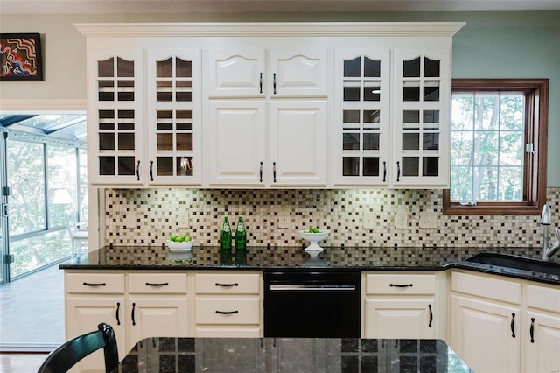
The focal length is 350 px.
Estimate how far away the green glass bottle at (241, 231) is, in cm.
269.5
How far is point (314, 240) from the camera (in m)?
2.52
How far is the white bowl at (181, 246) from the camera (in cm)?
260.5
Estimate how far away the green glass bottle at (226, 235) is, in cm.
268.9
